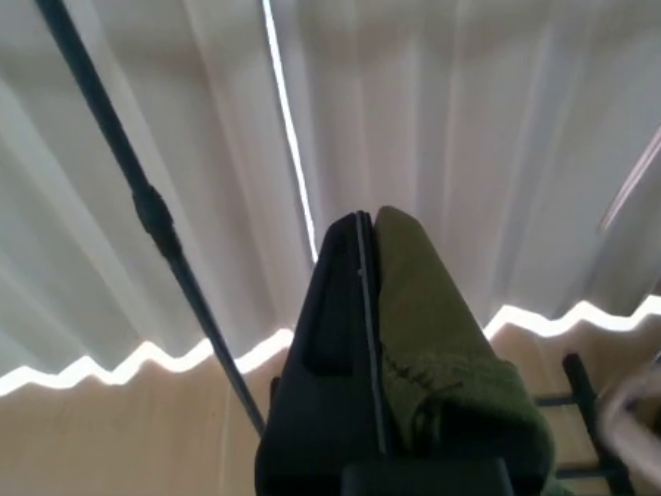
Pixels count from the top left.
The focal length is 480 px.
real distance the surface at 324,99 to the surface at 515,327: 0.861 meters
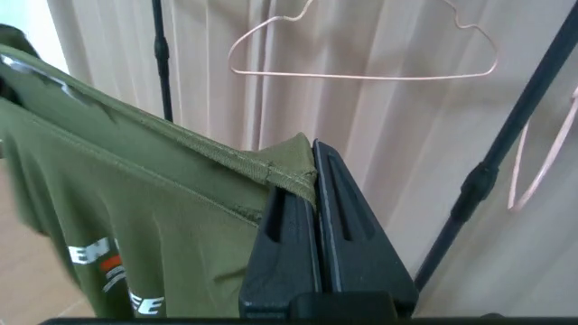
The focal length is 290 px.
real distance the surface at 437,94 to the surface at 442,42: 0.109 meters
